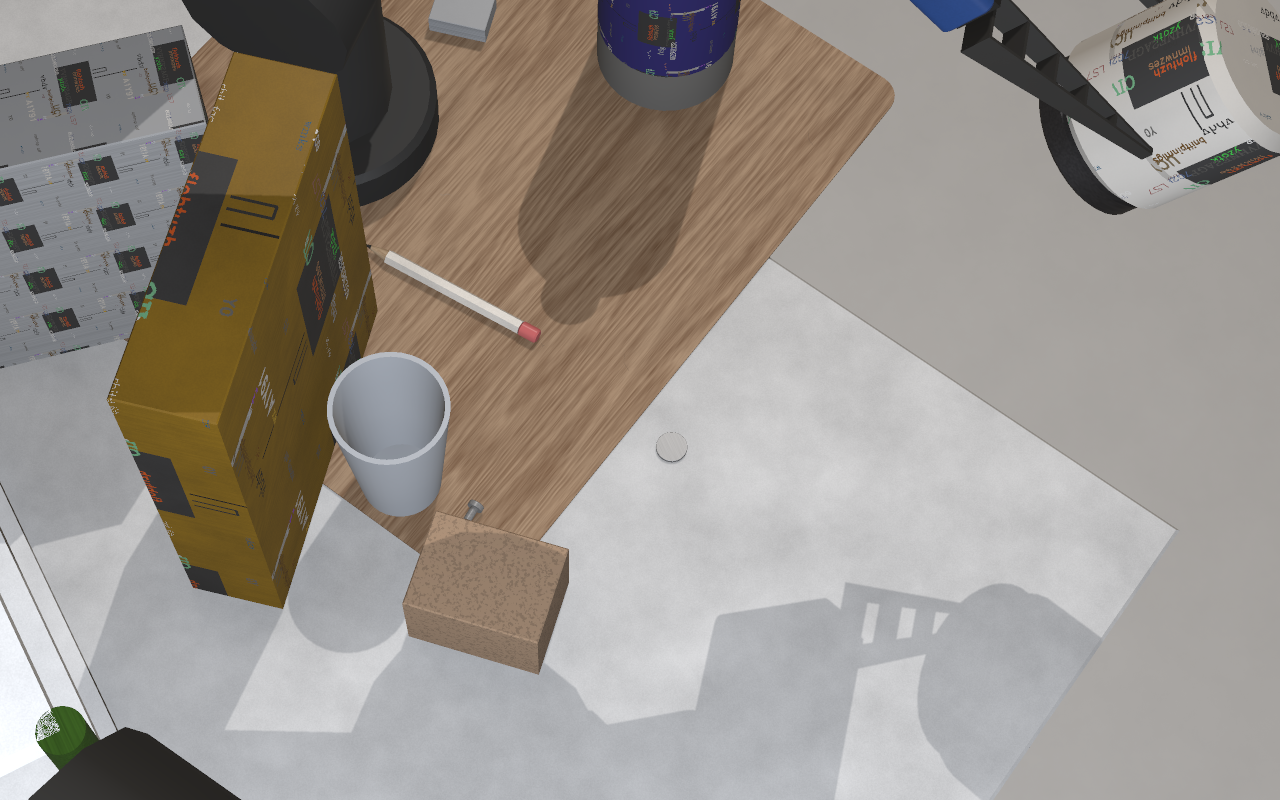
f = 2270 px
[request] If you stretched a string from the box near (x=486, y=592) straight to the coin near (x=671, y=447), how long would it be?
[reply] Approximately 0.5 feet.
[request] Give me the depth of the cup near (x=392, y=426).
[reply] Approximately 4.3 feet.
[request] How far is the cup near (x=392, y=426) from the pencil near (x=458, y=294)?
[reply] Approximately 0.3 feet.
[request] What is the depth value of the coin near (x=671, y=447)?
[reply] Approximately 4.4 feet.
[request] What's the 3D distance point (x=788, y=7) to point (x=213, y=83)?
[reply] Approximately 3.4 feet.
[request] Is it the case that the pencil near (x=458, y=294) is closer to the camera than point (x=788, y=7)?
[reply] Yes.
